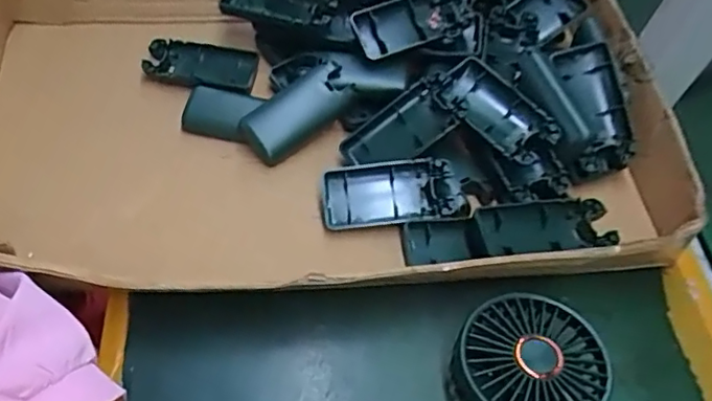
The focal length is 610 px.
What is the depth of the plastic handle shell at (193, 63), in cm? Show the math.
Edges: (142, 59), (255, 74)
Actual span ~ 9.8 cm
Span in pixels = sqrt((255 - 142)**2 + (74 - 59)**2) = 114 px
Depth = focal length * actual span / span in pixels = 610 * 9.8 / 114 = 52.4 cm
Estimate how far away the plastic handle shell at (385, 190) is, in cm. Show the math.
Edges: (320, 201), (460, 185)
Actual span ~ 10.4 cm
Span in pixels = sqrt((460 - 320)**2 + (201 - 185)**2) = 141 px
Depth = focal length * actual span / span in pixels = 610 * 10.4 / 141 = 45.0 cm
